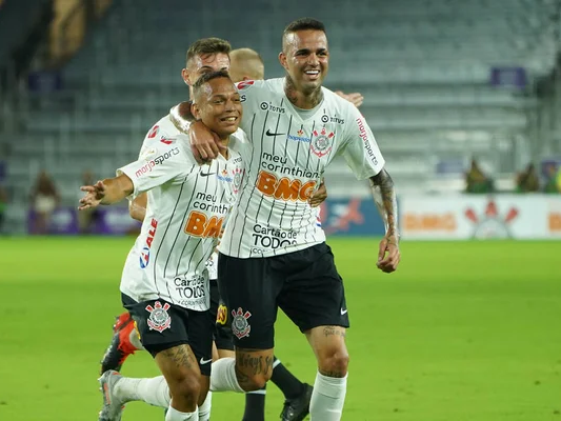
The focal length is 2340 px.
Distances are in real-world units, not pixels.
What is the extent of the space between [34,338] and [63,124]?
156ft

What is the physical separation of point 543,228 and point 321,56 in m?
42.4

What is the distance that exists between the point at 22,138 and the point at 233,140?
186 ft

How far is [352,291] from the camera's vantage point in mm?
30154

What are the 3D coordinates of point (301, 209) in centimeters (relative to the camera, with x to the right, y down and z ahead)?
(11, 0, 1202)

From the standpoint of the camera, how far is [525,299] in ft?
90.7

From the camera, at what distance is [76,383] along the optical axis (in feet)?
53.4

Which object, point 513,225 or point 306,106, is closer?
point 306,106

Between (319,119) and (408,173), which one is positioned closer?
(319,119)

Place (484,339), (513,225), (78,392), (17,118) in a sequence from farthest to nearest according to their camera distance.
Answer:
(17,118) > (513,225) > (484,339) > (78,392)

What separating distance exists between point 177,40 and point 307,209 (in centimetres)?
6229

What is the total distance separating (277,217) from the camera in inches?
468

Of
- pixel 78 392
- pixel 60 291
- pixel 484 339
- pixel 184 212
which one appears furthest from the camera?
pixel 60 291

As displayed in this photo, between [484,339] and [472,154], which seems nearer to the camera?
[484,339]

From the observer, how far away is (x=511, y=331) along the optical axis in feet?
71.7

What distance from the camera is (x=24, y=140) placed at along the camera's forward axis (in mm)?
68015

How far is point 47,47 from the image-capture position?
7464 centimetres

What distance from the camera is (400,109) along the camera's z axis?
67.5 metres

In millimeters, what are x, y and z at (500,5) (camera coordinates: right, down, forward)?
(6835, -6361, 72549)

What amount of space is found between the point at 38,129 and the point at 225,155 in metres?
57.6

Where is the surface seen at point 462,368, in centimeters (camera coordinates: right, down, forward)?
(135, 118, 1736)

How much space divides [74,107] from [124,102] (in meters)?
1.56

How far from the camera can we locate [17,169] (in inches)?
2604
